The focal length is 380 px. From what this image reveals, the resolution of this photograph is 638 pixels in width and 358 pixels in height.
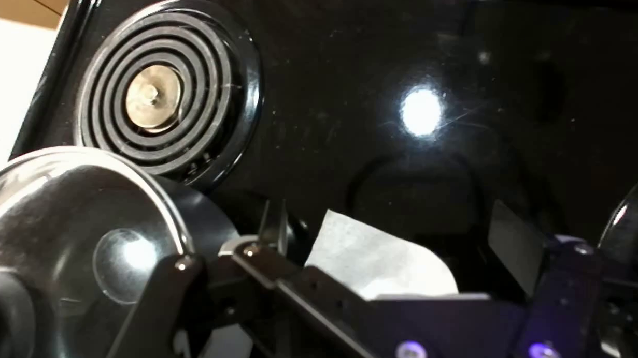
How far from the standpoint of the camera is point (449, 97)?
0.253 m

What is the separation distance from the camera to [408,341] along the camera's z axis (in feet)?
0.237

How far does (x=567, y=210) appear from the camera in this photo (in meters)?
0.221

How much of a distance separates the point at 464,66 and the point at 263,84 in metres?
0.148

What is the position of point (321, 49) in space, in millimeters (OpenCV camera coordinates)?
(2, -99, 290)

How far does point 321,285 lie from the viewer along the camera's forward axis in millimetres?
92

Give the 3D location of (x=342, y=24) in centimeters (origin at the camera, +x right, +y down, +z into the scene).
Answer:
(1.8, -11.7, 28.7)

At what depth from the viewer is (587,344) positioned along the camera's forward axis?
72 mm

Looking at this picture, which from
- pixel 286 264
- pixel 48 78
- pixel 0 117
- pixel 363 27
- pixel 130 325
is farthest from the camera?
pixel 0 117

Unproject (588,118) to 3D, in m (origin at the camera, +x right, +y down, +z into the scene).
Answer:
(0.160, -0.036, 0.225)

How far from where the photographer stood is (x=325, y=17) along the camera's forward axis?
11.54 inches

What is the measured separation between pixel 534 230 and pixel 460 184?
0.372ft

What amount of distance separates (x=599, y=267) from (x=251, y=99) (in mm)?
244

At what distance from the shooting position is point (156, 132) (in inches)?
12.35

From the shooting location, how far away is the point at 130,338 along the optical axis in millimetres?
81

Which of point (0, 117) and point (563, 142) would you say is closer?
point (563, 142)

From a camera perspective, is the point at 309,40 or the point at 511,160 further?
the point at 309,40

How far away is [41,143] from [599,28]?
1.485 ft

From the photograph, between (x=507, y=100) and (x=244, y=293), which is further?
(x=507, y=100)

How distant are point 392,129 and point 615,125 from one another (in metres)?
0.128

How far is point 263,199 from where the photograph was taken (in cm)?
28.4

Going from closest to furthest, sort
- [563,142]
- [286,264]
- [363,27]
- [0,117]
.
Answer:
[286,264], [563,142], [363,27], [0,117]

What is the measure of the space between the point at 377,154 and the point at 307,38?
10.9 centimetres
